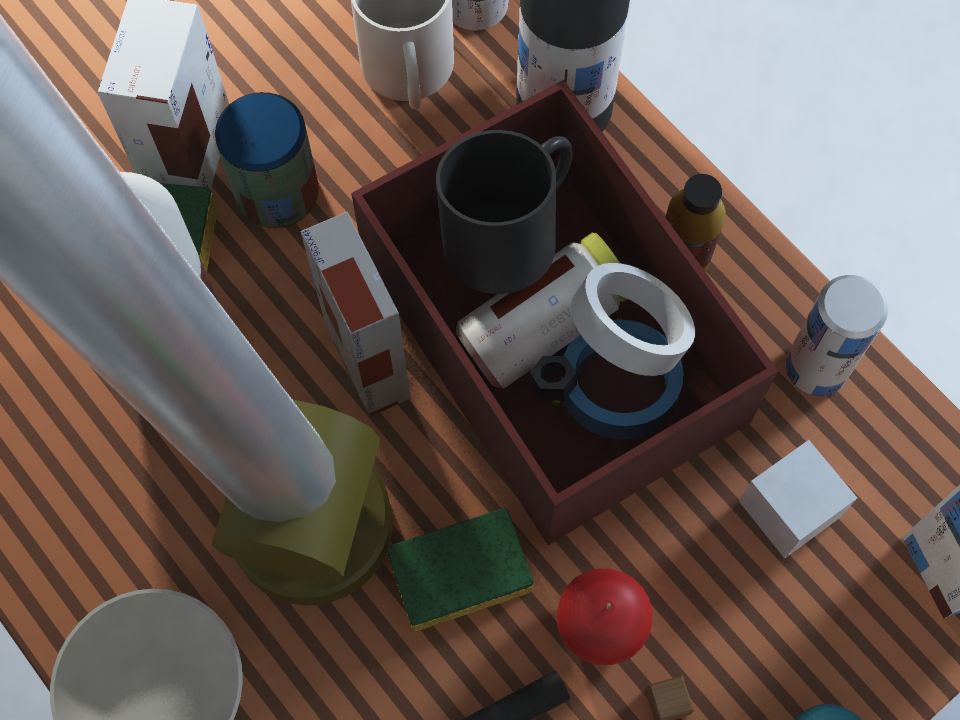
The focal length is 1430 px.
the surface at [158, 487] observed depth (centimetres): 116.9
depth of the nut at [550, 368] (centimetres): 115.2
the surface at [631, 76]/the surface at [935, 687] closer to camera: surface at [935, 687]
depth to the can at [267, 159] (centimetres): 115.6
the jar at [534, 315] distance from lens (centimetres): 113.5
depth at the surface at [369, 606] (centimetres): 113.3
